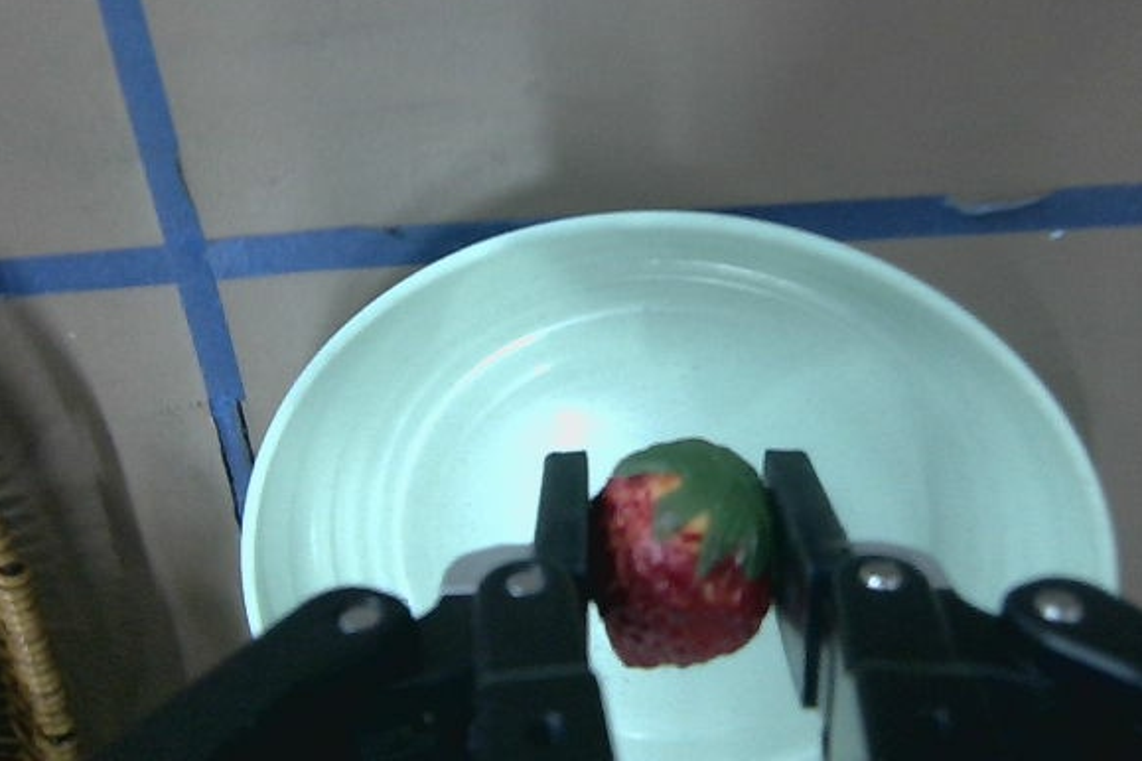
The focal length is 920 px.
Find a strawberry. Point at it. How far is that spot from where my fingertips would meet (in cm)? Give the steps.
Where the fingertips would meet: pixel (680, 508), depth ≈ 15.9 cm
Strawberry: pixel (683, 519), depth ≈ 13.1 cm
Forward = object depth - fingertip depth = 13.1 - 15.9 = -2.8 cm
Right of the fingertips ≈ -0.2 cm
Down from the fingertips ≈ -0.5 cm
Straight-line distance = √(forward² + right² + down²) = √((-2.8)² + (-0.2)² + (-0.5)²) = 2.9 cm
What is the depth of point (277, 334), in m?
0.22
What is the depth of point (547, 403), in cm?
21.3
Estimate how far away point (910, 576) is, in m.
0.11
